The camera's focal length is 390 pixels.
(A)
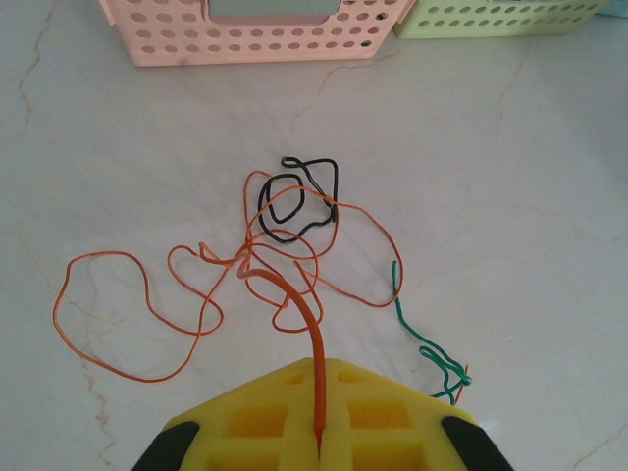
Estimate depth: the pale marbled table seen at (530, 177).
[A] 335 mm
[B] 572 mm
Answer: A
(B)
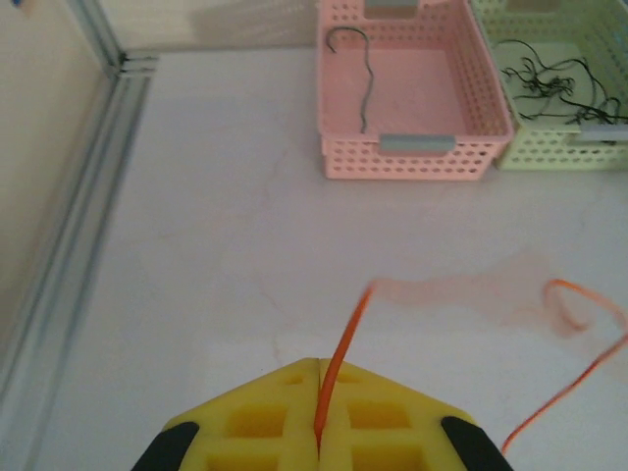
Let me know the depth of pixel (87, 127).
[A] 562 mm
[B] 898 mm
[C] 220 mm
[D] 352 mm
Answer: A
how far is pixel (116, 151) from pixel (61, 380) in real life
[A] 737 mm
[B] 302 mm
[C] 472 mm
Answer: B
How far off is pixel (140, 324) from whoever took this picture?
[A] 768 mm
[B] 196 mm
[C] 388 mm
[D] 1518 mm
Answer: C
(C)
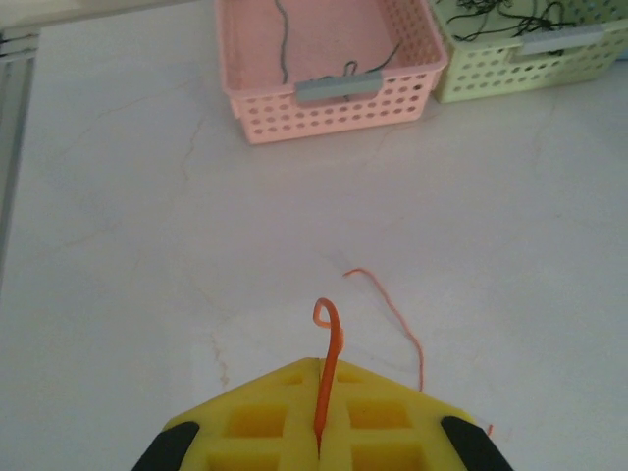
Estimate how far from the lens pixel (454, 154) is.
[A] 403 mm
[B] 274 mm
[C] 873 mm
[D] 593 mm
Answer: A
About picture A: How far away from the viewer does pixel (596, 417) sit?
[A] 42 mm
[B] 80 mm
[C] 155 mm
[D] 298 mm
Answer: D
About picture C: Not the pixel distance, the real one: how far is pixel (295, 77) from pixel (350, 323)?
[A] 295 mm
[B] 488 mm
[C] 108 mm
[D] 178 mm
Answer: A
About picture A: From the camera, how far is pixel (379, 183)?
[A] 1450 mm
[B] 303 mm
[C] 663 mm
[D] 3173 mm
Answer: B
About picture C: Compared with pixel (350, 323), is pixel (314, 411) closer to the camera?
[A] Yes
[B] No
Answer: A
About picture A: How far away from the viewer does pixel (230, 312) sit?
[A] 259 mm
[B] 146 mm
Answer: A
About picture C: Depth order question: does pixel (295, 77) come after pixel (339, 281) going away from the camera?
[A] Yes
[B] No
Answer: A
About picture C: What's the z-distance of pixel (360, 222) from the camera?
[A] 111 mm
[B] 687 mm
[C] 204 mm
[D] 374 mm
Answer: D
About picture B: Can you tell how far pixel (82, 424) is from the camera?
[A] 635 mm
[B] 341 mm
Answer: B
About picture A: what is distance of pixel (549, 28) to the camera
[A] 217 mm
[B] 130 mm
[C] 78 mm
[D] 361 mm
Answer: D
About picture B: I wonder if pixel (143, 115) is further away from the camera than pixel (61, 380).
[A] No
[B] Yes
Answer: B
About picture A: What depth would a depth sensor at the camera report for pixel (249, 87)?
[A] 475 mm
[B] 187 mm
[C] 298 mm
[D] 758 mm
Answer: C
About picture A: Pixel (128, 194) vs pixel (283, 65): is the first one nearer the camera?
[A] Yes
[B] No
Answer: A
